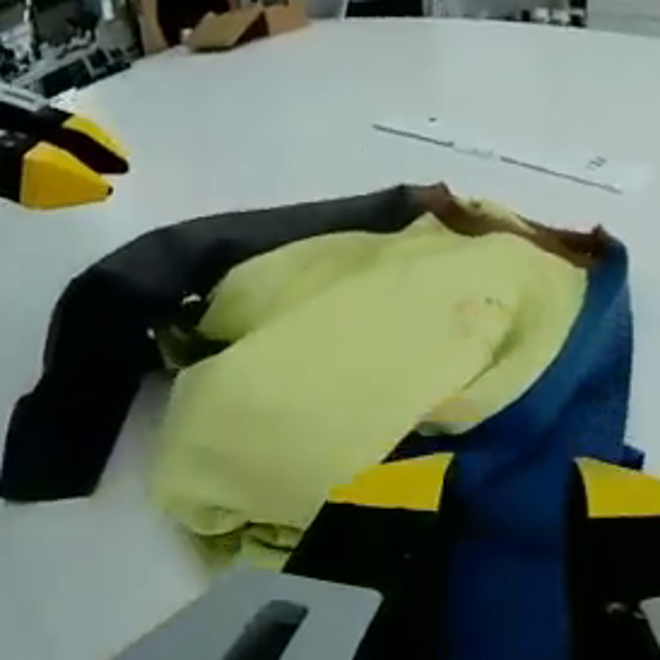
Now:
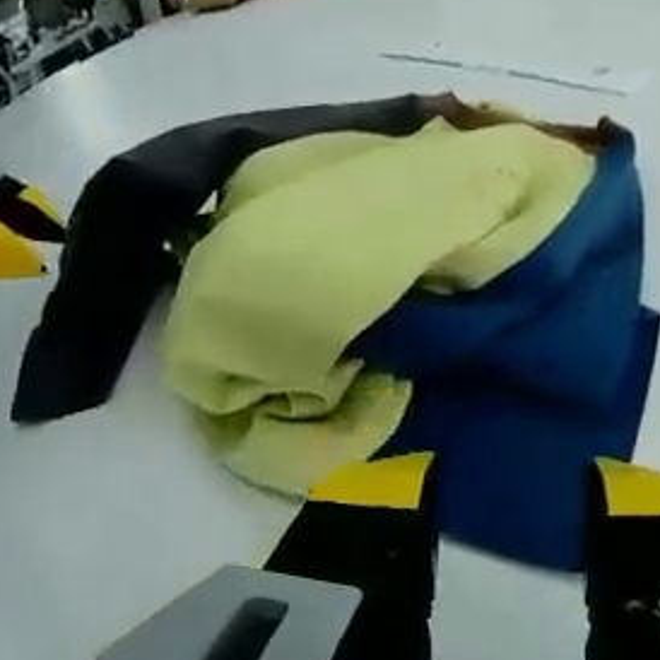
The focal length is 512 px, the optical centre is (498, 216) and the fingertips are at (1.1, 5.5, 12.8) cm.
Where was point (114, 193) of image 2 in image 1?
[94, 299]
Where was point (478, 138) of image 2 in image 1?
[467, 254]
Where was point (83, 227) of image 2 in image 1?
[65, 327]
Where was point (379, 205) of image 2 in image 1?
[366, 350]
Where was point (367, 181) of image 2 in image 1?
[355, 312]
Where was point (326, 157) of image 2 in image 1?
[313, 276]
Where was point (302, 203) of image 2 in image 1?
[290, 345]
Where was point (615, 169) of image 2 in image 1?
[606, 296]
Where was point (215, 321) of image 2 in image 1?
[202, 461]
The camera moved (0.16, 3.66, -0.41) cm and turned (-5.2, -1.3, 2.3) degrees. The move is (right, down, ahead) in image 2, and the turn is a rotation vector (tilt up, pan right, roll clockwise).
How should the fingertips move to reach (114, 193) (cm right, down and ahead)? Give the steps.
Same point in image 1: (94, 299)
Lens distortion: too large to triangulate
Depth ≈ 17.0 cm
Right of the camera ≈ -16.1 cm
Down from the camera ≈ -1.0 cm
From the fingertips = (right, down, depth) − fingertips = (-16.1, -1.0, 17.0) − (1.1, 5.5, 12.8) = (-17.2, -6.5, 4.2) cm
Between the fingers? no
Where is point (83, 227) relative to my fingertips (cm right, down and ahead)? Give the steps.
Same point in image 1: (65, 327)
Lens distortion: too large to triangulate
Depth ≈ 17.1 cm
Right of the camera ≈ -18.3 cm
Down from the camera ≈ 0.5 cm
From the fingertips = (right, down, depth) − fingertips = (-18.3, 0.5, 17.1) − (1.1, 5.5, 12.8) = (-19.4, -5.0, 4.3) cm
Between the fingers? no
